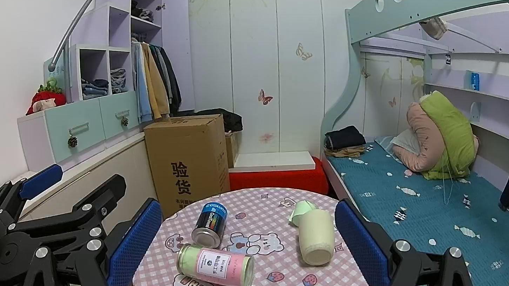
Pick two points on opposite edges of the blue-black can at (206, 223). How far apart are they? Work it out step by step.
True size ≈ 6.3 cm
Edge pixels: (197, 220), (224, 229)
Apparent size = √((224 − 197)² + (229 − 220)²) = 28 px
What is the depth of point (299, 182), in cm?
159.5
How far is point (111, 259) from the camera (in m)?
0.061
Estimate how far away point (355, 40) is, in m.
1.466
